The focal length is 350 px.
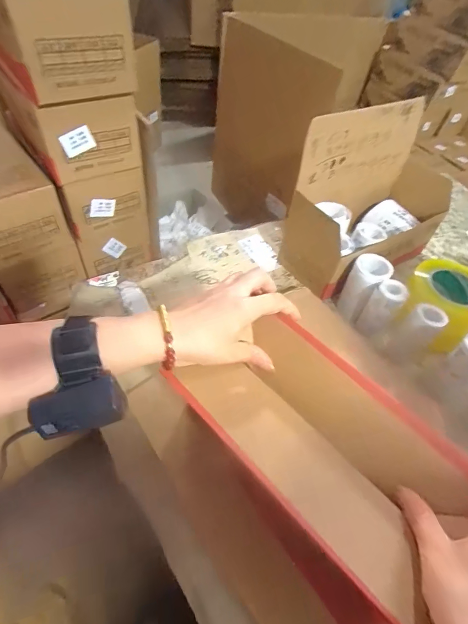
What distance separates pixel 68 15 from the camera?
0.364 meters

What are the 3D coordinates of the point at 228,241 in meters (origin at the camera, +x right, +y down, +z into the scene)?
(-0.012, -0.145, 0.709)

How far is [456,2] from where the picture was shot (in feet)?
3.965

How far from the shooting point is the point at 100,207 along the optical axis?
556 millimetres

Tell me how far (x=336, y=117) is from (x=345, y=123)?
25 millimetres

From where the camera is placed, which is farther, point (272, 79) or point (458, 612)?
point (272, 79)

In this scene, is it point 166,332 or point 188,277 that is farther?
point 188,277

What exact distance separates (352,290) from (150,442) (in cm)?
39.0

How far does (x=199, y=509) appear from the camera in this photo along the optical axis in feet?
1.356

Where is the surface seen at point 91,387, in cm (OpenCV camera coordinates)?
(-11.3, 5.9, 27.3)

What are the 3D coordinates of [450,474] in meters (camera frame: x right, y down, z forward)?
(0.169, 0.127, 0.280)

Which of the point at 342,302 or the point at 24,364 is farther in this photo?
the point at 342,302

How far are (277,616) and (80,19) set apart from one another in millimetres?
662

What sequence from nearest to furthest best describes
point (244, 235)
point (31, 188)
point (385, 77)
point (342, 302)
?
point (31, 188) → point (342, 302) → point (244, 235) → point (385, 77)

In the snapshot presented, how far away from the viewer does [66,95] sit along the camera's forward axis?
0.408 metres

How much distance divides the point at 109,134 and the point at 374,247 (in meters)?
0.447

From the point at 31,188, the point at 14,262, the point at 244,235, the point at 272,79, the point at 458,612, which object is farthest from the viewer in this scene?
the point at 272,79

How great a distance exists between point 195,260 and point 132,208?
14.4 centimetres

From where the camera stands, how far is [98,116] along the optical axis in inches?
17.77

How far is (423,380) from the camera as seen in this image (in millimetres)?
558

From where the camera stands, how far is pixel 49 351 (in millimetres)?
277

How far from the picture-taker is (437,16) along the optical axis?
126.9cm

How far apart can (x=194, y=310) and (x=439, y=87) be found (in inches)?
58.65
